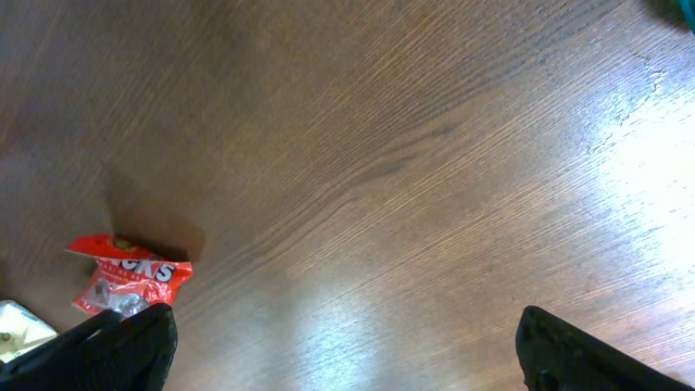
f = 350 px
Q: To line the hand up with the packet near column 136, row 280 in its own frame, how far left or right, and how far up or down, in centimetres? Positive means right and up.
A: [-21.4, -15.8]
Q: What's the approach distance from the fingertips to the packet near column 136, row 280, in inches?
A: 8.5
